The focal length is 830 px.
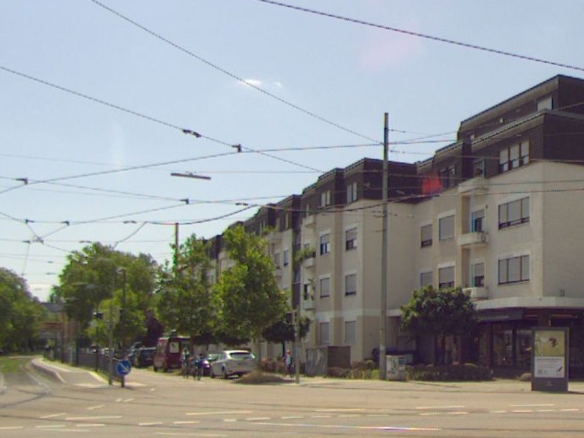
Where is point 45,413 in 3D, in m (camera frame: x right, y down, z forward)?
(-4.65, 3.64, 17.05)

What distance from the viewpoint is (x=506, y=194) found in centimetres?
4132

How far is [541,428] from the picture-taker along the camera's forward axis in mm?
13309

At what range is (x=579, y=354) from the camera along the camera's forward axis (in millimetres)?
37768

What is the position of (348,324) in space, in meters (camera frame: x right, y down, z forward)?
(3.44, 6.22, 51.50)

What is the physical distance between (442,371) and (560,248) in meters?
8.43

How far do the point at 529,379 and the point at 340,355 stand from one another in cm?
1522

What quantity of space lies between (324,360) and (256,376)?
9.25 meters

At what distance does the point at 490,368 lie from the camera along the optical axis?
3868cm

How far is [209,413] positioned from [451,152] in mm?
31658

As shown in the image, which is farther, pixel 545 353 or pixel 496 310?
pixel 496 310

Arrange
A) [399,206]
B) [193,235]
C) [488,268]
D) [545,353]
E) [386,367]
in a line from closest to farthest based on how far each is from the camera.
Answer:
[545,353], [386,367], [488,268], [399,206], [193,235]

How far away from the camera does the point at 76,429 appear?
43.5 ft

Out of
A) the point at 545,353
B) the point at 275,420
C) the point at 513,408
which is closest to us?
the point at 275,420

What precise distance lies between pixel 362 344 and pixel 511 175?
14.5 metres

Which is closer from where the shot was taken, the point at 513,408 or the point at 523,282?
the point at 513,408

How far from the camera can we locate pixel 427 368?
36909 millimetres

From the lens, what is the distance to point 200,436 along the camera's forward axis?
1262 centimetres

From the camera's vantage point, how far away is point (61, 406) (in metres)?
19.3

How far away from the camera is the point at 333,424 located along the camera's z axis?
47.8 feet

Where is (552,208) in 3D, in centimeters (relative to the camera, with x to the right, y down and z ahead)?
(1233, -62, 3852)

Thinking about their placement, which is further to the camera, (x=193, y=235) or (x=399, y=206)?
(x=193, y=235)

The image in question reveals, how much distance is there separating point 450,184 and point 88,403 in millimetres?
29991
